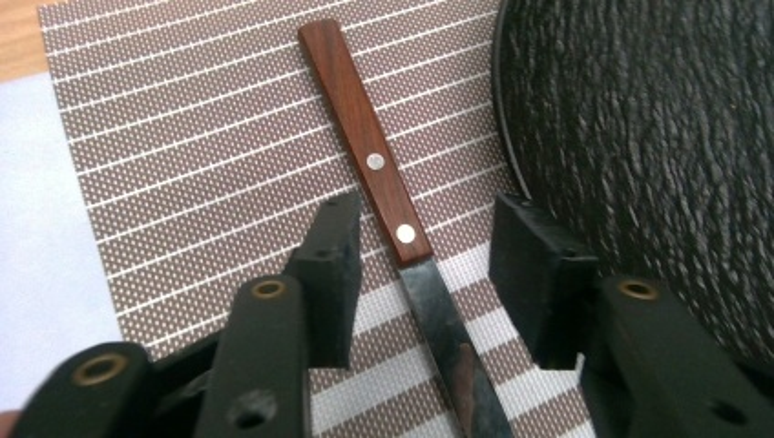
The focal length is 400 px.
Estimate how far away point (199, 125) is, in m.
0.14
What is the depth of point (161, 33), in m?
0.15
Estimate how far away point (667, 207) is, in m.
0.14
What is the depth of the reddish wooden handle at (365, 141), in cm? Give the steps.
True span ≈ 1.4 cm
Edge pixels: (346, 150), (383, 134)
Span in pixels = √((383 - 346)² + (150 - 134)²) = 40 px
Depth = focal length × true span / span in pixels = 400 × 1.4 / 40 = 14.0 cm
